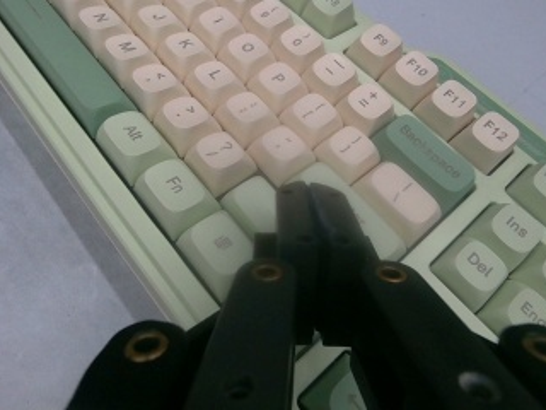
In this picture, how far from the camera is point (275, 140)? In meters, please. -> ~0.124 meters
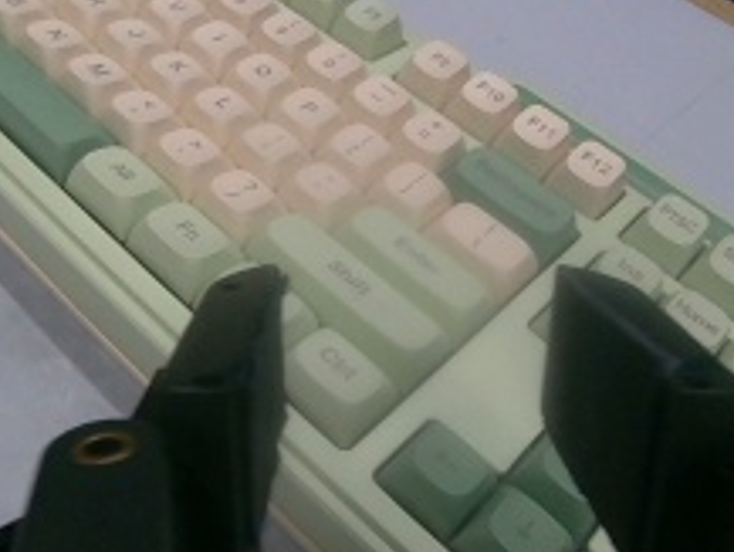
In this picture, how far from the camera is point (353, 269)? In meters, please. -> ~0.168 meters
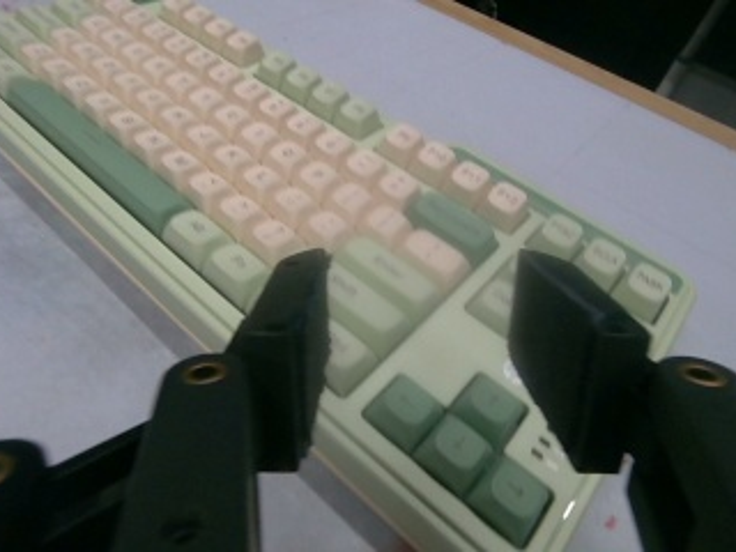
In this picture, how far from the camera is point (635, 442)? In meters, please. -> ~0.072 meters
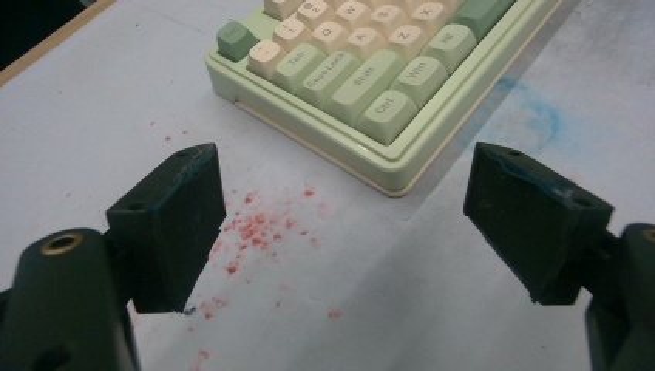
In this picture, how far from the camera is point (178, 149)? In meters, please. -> ~0.205 meters
